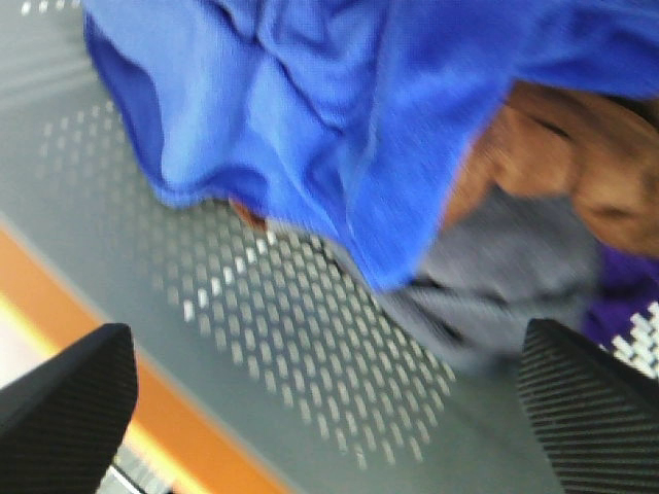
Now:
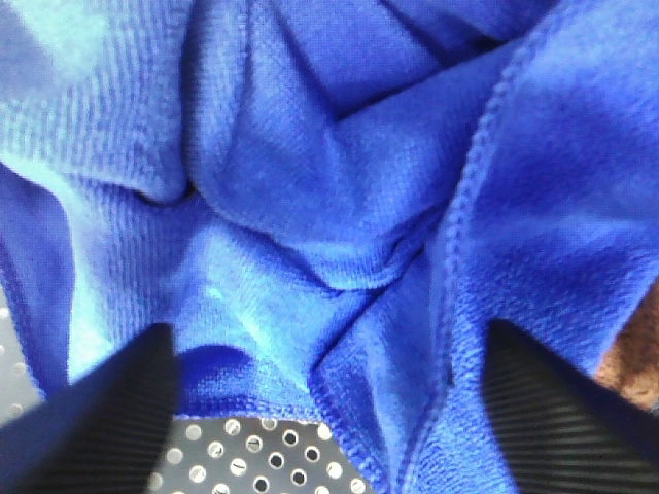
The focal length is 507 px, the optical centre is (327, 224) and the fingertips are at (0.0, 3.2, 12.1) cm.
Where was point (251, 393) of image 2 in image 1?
[265, 198]
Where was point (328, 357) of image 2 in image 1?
[316, 164]
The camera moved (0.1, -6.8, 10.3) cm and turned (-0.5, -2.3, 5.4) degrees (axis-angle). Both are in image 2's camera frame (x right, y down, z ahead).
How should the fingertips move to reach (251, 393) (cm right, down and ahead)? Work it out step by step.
In image 1: (265, 198)
Lens distortion: small
Without the rotation = (265, 198) rotated by (0.5, 2.3, -5.4) degrees = (283, 199)
Parallax in y = 199 − 393 = -194 px
Pixels from centre = 199 − 224 = -25 px
Depth = (focal length × move down − pixels from centre × move ahead) / parallax = (507 × (-6.8) − (-25) × 10.3) / (-194) = (-3447.6 − (-257.5)) / (-194) = -3190.1 / (-194) = 16.4 cm
Right of the camera = (x − centre x) × depth / focal length = (251 − 327) × 16.4 / 507 = -2.5 cm
Down from the camera = (y − centre y) × depth / focal length = (393 − 224) × 16.4 / 507 = 5.5 cm
Offset = (right, down, depth) − fingertips = (-2.5, 5.5, 16.4) − (0.0, 3.2, 12.1) = (-2.5, 2.3, 4.3) cm
Is that point where the fingertips would close? no
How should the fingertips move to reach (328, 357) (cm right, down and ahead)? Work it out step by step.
In image 1: (316, 164)
Lens distortion: small
Without the rotation = (316, 164) rotated by (0.5, 2.3, -5.4) degrees = (331, 160)
Parallax in y = 160 − 357 = -197 px
Pixels from centre = 160 − 224 = -64 px
Depth = (focal length × move down − pixels from centre × move ahead) / parallax = (507 × (-6.8) − (-64) × 10.3) / (-197) = (-3447.6 − (-659.2)) / (-197) = -2788.4 / (-197) = 14.2 cm
Right of the camera = (x − centre x) × depth / focal length = (328 − 327) × 14.2 / 507 = 0.0 cm
Down from the camera = (y − centre y) × depth / focal length = (357 − 224) × 14.2 / 507 = 3.7 cm
Offset = (right, down, depth) − fingertips = (0.0, 3.7, 14.2) − (0.0, 3.2, 12.1) = (0.0, 0.5, 2.1) cm
Is that point where the fingertips would close? no
